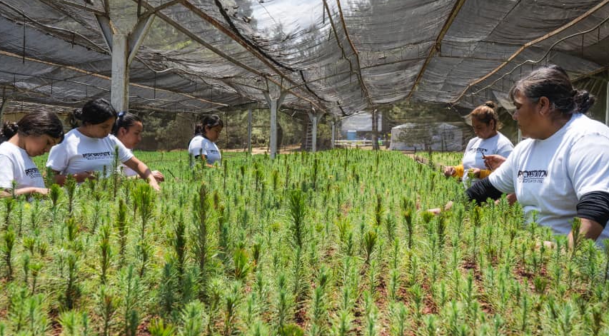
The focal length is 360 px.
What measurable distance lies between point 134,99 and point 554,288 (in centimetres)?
2140

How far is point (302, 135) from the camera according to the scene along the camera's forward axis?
113ft

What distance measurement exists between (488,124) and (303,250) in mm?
3620

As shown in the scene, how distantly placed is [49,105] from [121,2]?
2237cm

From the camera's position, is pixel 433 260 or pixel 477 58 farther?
pixel 477 58

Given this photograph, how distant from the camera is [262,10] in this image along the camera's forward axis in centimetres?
646

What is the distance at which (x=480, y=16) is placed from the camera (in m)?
7.48

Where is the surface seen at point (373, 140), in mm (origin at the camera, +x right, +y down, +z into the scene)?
(6450, -2532, 33886)

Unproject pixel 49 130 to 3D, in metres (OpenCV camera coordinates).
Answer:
(-1.94, -0.29, 2.71)

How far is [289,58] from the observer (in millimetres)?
9492

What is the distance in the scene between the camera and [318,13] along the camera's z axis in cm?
681

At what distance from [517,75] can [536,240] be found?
562 inches

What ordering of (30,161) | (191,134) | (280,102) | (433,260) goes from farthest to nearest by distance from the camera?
(191,134), (280,102), (30,161), (433,260)

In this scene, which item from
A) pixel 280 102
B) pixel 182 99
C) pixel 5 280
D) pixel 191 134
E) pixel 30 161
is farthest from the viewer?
pixel 191 134

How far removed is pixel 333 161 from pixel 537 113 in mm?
4978

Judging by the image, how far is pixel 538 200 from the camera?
211cm

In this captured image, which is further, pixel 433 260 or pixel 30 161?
pixel 30 161

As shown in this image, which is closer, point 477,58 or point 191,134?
point 477,58

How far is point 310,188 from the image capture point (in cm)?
331

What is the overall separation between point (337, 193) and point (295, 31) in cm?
541

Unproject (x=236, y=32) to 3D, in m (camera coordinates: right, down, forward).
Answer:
(-1.41, -2.82, 7.48)

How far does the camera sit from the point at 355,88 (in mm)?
16163

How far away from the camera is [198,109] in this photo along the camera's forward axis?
25198mm
